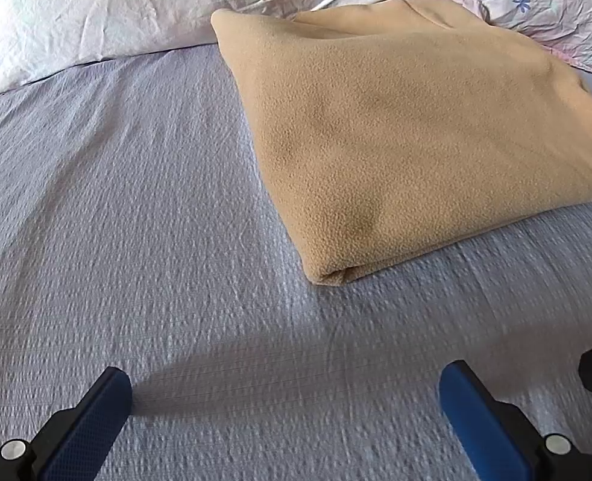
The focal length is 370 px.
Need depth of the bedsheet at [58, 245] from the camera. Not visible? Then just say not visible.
6.0 inches
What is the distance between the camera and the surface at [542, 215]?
6.5 inches
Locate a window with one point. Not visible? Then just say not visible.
not visible
